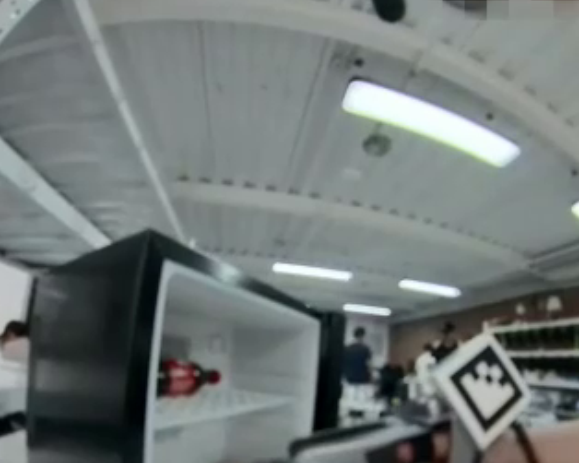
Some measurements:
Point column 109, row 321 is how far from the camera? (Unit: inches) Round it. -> The depth is 8 inches.
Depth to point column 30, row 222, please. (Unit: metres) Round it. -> 0.54 metres, roughly.
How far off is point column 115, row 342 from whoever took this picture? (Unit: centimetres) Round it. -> I'd say 19 centimetres.
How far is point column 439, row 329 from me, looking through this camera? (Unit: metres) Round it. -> Estimated at 4.13 metres.
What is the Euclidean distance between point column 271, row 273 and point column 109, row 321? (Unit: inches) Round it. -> Just about 155 inches.
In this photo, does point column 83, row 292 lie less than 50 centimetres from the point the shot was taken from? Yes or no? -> yes
